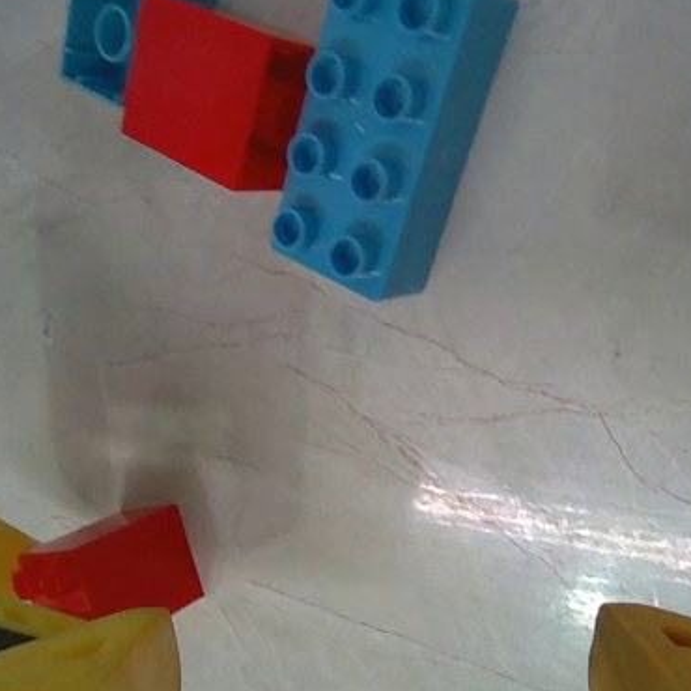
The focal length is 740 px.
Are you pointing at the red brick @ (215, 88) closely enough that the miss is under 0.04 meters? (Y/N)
N
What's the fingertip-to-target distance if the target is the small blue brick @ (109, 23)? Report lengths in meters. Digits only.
0.162
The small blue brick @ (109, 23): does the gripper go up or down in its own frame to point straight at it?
up
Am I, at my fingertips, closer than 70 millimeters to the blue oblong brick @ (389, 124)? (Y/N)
N
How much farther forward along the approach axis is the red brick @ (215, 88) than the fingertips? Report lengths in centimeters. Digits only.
9.3
